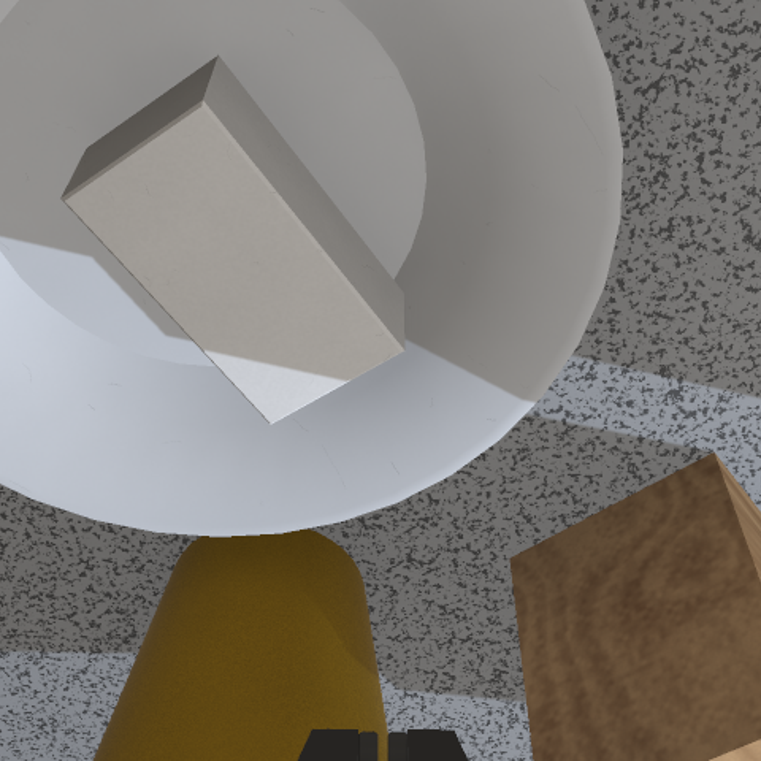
<question>Give the along-axis distance from the fingertip plane to the plate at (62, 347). I need it in mm.</question>
<answer>133</answer>
<question>In which lateral direction, left or right, does the cup sit relative to the gripper?</question>
<answer>left</answer>
<question>I need to know whether the block at (240, 243) is less than 55 millimeters from the hand's fingertips. Yes or no?</question>
<answer>no</answer>
